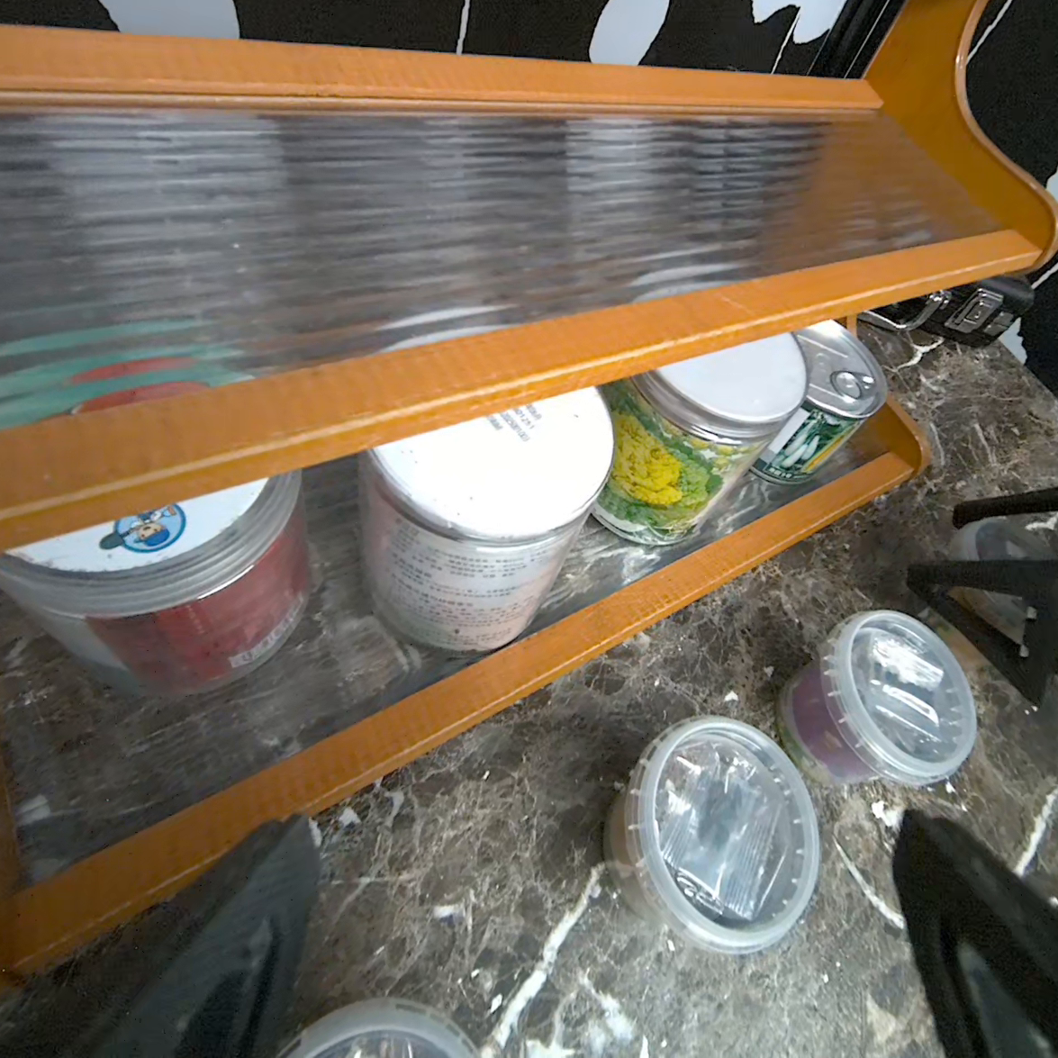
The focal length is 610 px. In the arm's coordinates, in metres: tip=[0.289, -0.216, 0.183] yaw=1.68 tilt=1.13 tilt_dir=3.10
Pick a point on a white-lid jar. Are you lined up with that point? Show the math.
White-lid jar: pixel (481, 492)
Going straight down, the gripper lands at: (467, 923)
Error right in the picture ≈ -0.024 m, after correcting for the viewing angle (in raw pixels, the point is right of the landing spot)
Error up in the picture ≈ 0.094 m
Picture right, in the arm's axes = (cos(yaw), sin(yaw)) = (cos(1.68), sin(1.68)) = (-0.109, 0.994)
Picture up, in the arm's axes = (-sin(yaw), cos(yaw)) = (-0.994, -0.109)
Move = error right × picture right + error up × picture up = -0.024 × (-0.109, 0.994) + 0.094 × (-0.994, -0.109) = (-0.091, -0.034) m
Target = tip + move = (0.289, -0.216) + (-0.091, -0.034) = (0.198, -0.250) m
Distance to move = √((-0.091)² + (-0.034)²) = 0.097 m
Lined up (within 0.02 m)? 0.097 ≥ 0.02, so no
